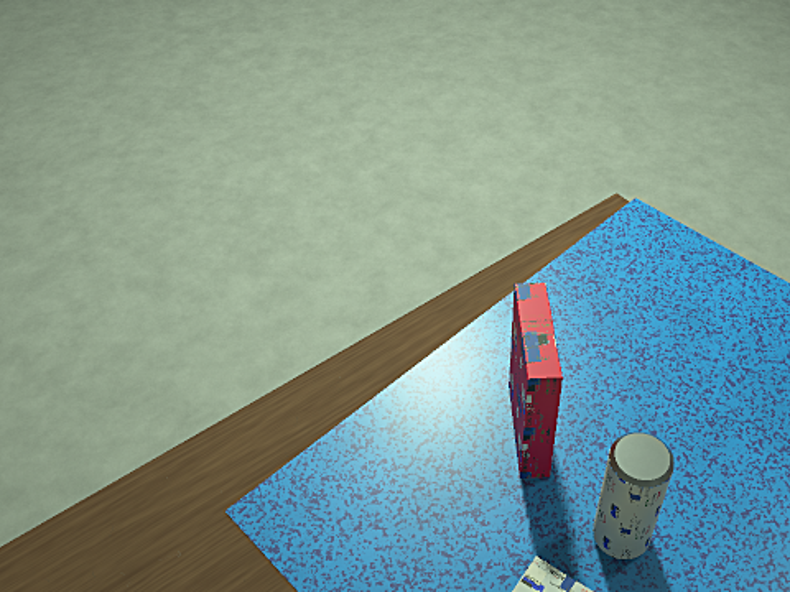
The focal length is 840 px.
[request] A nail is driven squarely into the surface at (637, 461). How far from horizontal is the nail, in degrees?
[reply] 90
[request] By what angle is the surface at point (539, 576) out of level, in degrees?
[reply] 0
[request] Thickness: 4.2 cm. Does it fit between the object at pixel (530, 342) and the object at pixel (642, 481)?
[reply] Yes
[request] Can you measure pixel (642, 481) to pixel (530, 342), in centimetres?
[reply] 15.2
